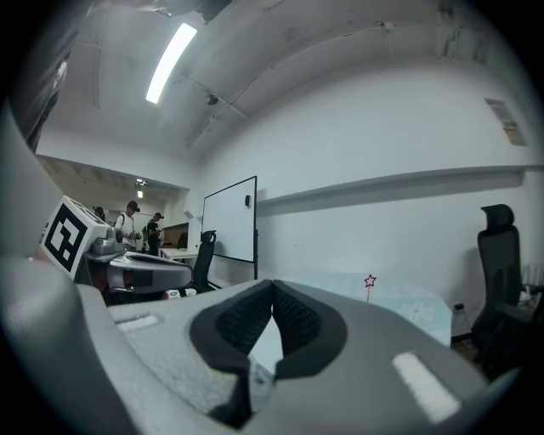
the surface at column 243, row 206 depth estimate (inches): 54.6
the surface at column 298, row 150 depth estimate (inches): 48.8
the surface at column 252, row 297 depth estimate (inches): 3.3
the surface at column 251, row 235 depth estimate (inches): 49.7
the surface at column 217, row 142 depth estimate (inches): 99.5
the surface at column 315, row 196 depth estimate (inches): 48.6
